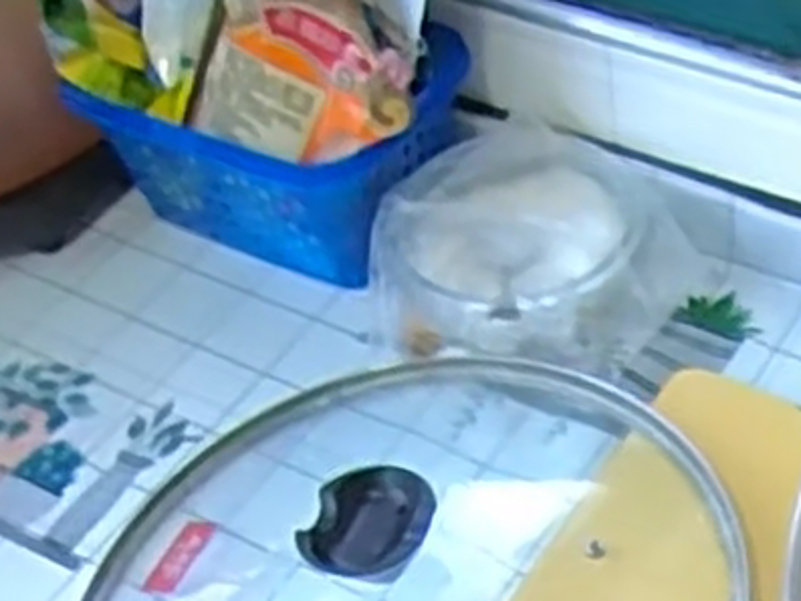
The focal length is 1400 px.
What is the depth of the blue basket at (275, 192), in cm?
84.7
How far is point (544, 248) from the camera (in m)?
0.75
